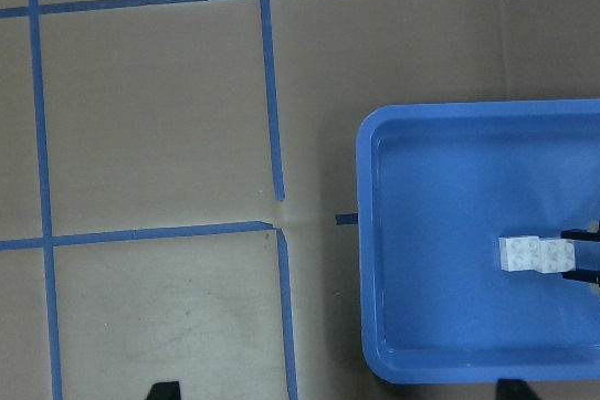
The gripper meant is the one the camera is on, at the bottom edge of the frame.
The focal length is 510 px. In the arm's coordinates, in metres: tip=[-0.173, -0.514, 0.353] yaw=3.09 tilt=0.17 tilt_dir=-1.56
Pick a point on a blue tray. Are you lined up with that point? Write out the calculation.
Blue tray: pixel (456, 177)
Spot straight below the gripper: (320, 279)
Error right in the picture ≈ 0.139 m
Error up in the picture ≈ 0.101 m
Picture right, in the arm's axes = (cos(yaw), sin(yaw)) = (cos(3.09), sin(3.09)) = (-0.999, 0.052)
Picture up, in the arm's axes = (-sin(yaw), cos(yaw)) = (-0.052, -0.999)
Move = error right * picture right + error up * picture up = 0.139 * (-0.999, 0.052) + 0.101 * (-0.052, -0.999) = (-0.144, -0.094) m
Goal = tip + move = (-0.173, -0.514) + (-0.144, -0.094) = (-0.317, -0.608) m
Length of the move = sqrt((-0.144)^2 + (-0.094)^2) = 0.172 m
Lined up (within 0.02 m)? 0.172 >= 0.02, so no
